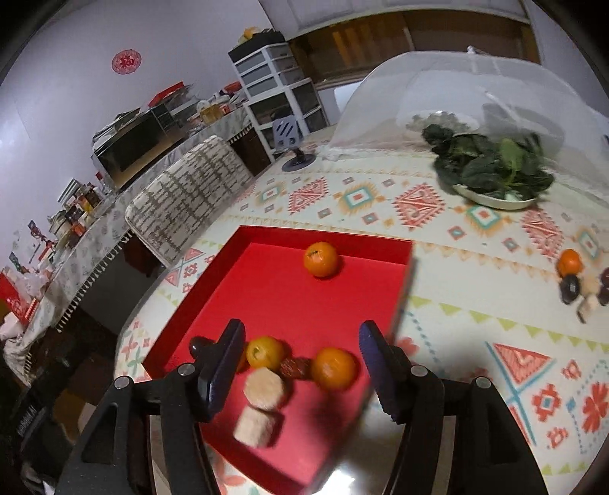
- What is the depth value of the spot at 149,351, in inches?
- roughly 8.7 inches
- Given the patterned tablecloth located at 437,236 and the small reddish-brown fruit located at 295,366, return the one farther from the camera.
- the patterned tablecloth
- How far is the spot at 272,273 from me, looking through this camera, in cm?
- roughly 28.1 centimeters
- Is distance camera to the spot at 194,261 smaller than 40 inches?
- yes
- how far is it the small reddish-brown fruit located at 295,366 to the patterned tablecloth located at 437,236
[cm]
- roughly 20.1 centimeters
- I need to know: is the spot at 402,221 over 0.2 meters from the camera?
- yes
